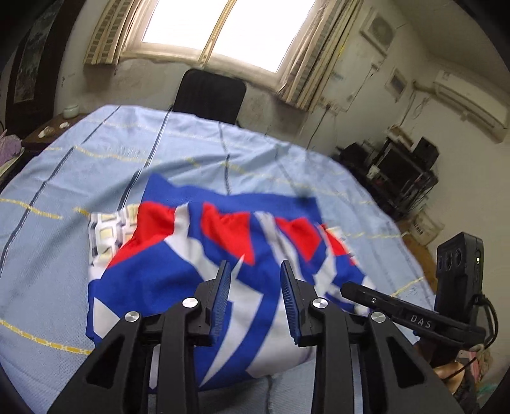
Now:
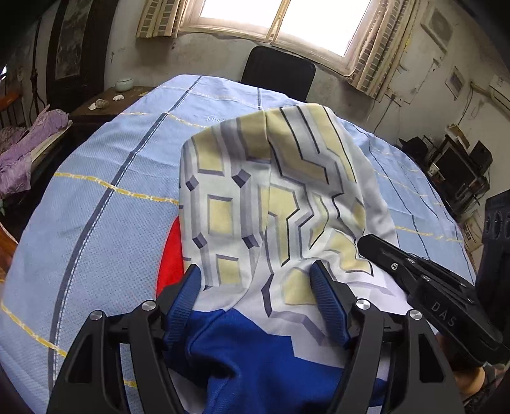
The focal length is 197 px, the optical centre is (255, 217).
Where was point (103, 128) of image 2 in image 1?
[31, 162]
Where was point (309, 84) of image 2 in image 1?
[240, 103]
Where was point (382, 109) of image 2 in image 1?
[316, 120]
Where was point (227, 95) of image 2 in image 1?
[134, 123]
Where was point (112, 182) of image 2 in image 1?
[30, 204]
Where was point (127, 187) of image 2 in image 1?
[38, 207]
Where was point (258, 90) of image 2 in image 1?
[166, 115]
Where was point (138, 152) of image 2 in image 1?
[48, 181]
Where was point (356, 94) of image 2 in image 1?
[288, 107]
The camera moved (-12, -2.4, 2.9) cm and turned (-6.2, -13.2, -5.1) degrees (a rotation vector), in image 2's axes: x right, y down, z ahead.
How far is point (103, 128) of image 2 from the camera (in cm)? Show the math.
Match in image 1: (31, 162)
Lens distortion: too large to triangulate
Depth by eye ≈ 17.8 cm
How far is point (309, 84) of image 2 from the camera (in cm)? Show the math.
Match in image 1: (240, 103)
Lens distortion: too large to triangulate
Depth by eye ≈ 100.6 cm
